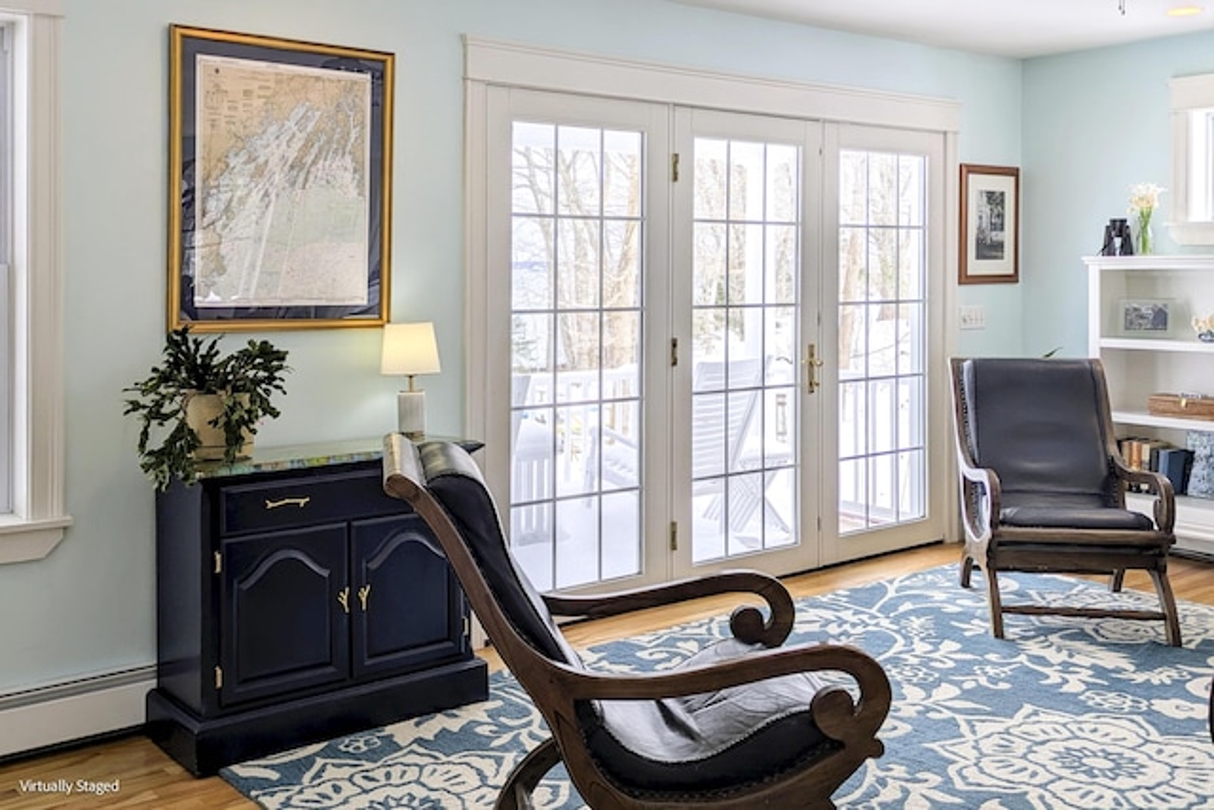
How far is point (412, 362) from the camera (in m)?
4.168
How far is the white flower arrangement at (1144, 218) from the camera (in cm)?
602.3
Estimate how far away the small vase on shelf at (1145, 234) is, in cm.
603.9
